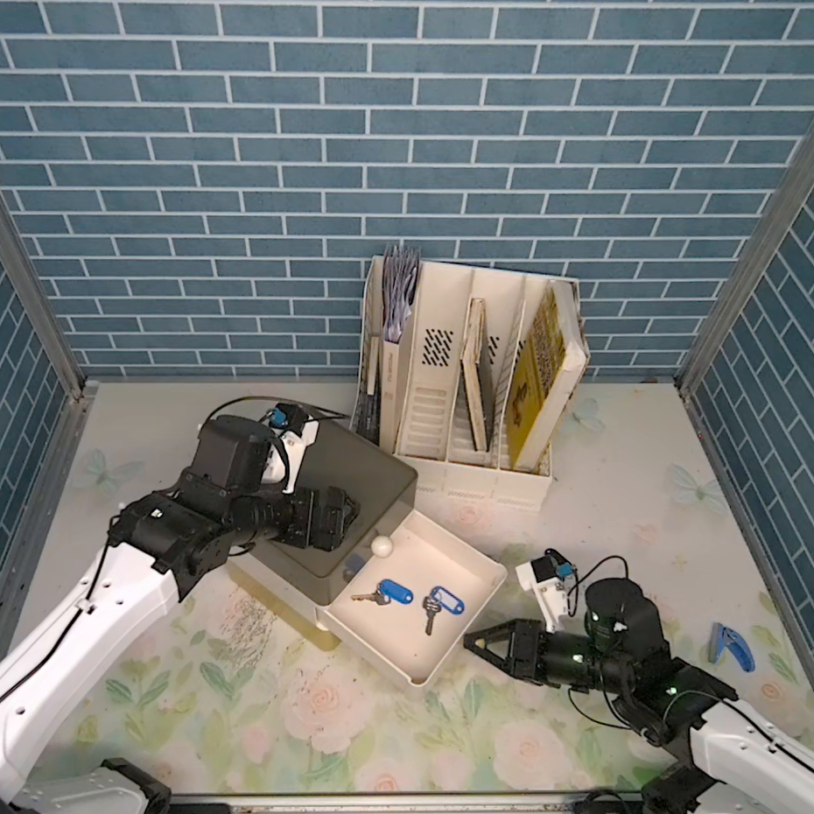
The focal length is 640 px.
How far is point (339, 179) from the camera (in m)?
0.959
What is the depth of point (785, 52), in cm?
83.3
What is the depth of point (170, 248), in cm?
105.1
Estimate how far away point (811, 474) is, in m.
0.945
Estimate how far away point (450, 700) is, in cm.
86.0
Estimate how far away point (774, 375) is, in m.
1.026
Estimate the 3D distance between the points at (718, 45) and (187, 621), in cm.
104.7
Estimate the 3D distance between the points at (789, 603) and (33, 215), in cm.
132.1
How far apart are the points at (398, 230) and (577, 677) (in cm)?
69.5
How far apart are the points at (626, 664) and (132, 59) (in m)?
0.930
